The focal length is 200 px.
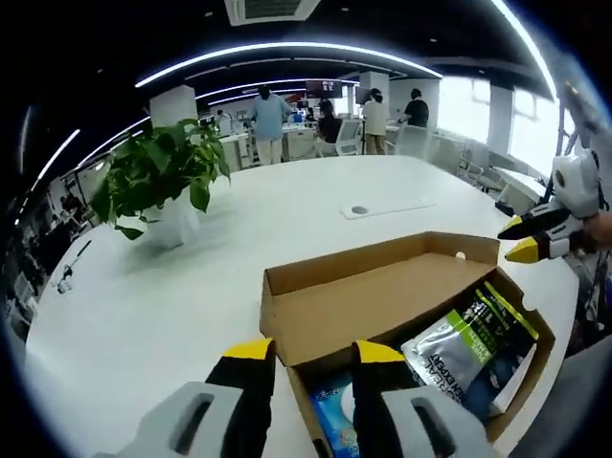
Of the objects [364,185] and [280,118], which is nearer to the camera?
[364,185]

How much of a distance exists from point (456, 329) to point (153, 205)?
0.523 m

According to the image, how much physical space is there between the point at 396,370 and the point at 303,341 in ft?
0.348

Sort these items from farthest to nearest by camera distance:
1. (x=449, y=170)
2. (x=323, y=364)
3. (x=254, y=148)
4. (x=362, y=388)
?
(x=449, y=170)
(x=254, y=148)
(x=323, y=364)
(x=362, y=388)

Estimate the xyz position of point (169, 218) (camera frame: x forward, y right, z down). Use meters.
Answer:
(0.382, -0.311, -0.032)

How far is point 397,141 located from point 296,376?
2.753m

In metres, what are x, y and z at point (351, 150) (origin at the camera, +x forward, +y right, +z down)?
(2.611, 0.623, -1.104)

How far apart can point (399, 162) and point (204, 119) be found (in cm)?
592.6

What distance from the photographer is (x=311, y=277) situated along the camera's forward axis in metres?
0.279

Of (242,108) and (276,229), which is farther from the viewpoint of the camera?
(242,108)

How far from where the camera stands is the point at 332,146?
2.498 m

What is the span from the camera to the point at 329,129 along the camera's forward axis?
2431 mm

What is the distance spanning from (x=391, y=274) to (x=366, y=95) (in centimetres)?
343.4

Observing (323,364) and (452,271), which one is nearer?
(323,364)

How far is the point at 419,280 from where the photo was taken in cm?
22.1

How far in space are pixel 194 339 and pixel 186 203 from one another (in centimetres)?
30.7

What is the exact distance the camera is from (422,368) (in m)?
0.128

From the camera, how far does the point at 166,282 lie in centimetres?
32.6

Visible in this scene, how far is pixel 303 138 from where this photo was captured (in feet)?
9.094

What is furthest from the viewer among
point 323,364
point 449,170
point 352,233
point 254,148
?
point 449,170

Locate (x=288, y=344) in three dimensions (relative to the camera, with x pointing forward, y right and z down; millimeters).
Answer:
(153, -16, 99)

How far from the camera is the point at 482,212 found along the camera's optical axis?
0.479 meters

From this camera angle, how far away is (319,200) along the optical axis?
1.834 feet
